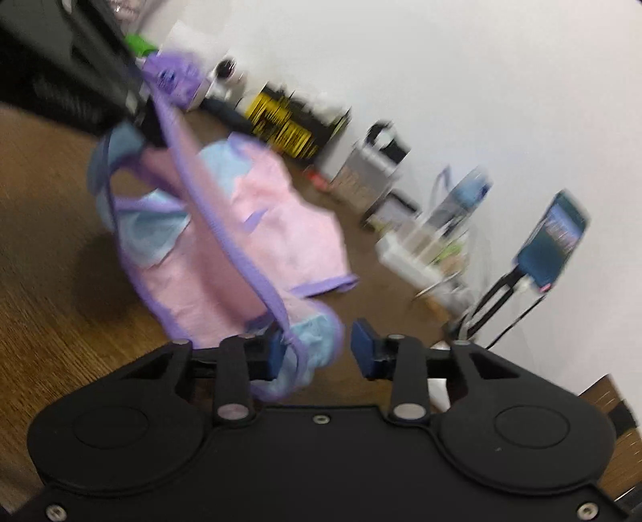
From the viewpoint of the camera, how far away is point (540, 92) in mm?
487

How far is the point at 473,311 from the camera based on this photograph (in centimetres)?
39.2

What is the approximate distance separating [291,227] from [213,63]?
396mm

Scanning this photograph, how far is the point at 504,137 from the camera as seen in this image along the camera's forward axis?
558 mm

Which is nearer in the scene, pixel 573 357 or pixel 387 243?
pixel 387 243

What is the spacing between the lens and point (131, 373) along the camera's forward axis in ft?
0.21

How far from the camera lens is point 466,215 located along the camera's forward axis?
0.59m

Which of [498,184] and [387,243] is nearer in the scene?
[387,243]

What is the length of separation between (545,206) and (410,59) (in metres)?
0.48

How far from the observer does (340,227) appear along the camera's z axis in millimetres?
475

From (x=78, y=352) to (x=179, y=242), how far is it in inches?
4.54

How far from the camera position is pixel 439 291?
0.49 meters

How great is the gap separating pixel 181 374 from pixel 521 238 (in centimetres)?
76.6

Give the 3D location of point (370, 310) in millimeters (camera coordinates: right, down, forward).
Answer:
(49, 57, 320)

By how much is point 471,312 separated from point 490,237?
0.34 meters

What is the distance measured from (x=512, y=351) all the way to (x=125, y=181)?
2.957ft

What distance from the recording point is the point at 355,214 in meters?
0.58

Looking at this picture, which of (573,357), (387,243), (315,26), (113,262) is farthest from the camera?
(573,357)

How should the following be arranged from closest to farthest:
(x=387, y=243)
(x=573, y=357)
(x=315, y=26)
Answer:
(x=387, y=243)
(x=315, y=26)
(x=573, y=357)

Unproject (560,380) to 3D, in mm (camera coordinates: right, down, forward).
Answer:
(766, 401, 687)

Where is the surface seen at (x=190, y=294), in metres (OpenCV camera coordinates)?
(-0.087, 0.024, 0.180)

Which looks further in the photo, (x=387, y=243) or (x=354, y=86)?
(x=354, y=86)

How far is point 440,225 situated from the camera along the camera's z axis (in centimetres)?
63.4
